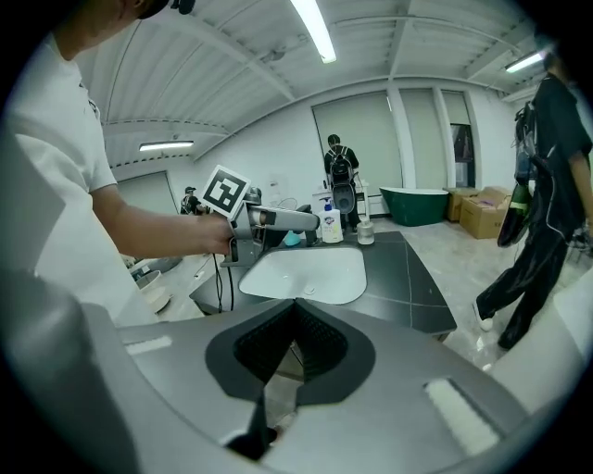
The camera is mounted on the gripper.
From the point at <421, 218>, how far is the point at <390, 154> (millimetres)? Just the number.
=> 1421
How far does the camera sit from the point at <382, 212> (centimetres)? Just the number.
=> 260.7
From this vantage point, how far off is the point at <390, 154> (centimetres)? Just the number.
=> 228.1
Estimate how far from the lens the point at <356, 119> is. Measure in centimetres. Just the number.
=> 223.8
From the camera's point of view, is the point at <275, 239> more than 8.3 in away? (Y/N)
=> Y
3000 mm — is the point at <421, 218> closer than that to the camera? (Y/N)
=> Y
